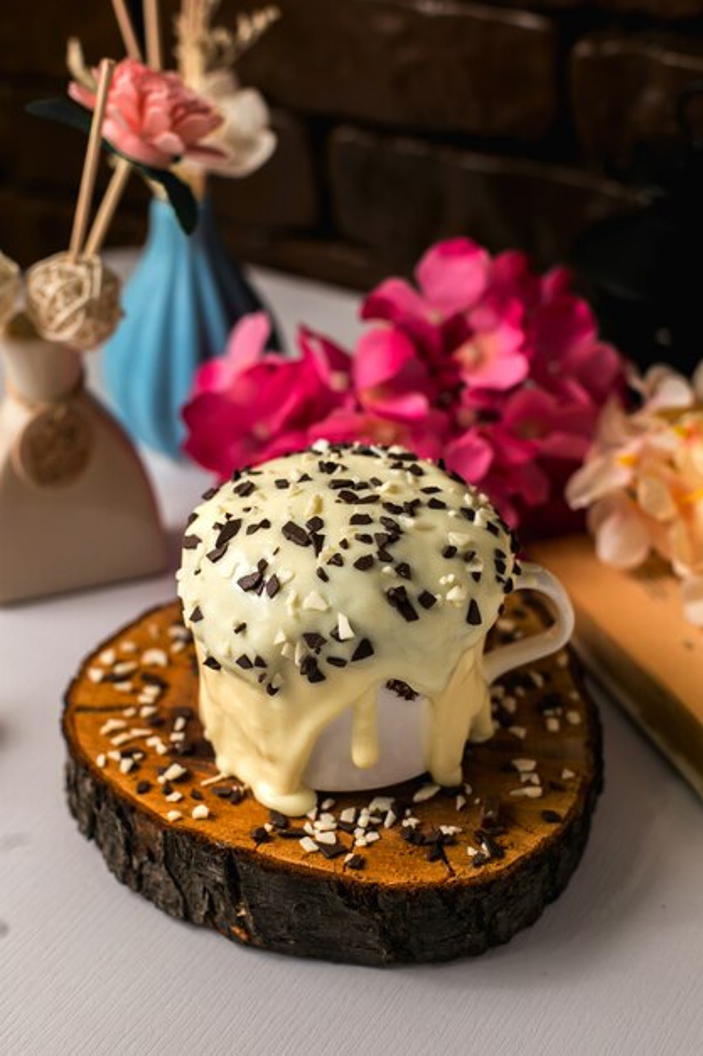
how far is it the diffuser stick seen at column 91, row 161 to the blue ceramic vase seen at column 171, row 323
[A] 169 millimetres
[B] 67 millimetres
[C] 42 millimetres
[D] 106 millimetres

A

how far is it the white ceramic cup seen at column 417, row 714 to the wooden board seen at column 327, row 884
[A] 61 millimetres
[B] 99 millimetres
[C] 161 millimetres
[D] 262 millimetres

A

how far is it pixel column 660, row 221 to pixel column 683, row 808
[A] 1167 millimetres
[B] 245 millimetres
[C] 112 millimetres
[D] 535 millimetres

B

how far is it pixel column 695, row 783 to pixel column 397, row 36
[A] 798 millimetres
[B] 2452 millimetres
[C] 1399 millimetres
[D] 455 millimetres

D

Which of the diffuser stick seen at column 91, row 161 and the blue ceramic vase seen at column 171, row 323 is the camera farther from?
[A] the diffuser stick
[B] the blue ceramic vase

B

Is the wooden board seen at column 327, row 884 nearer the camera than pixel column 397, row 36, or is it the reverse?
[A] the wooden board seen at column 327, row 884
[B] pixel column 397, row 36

A

